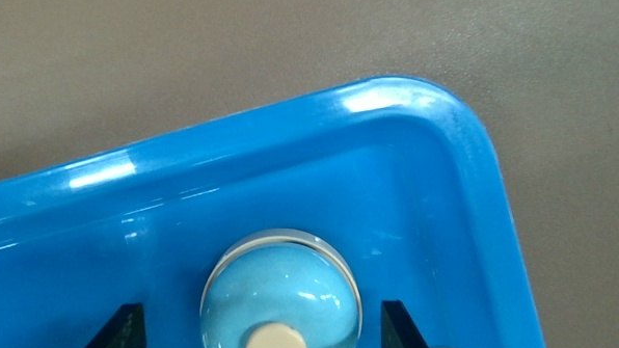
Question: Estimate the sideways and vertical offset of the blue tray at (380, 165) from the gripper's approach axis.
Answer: 48 mm right; 58 mm up

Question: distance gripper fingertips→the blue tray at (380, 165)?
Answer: 76 mm

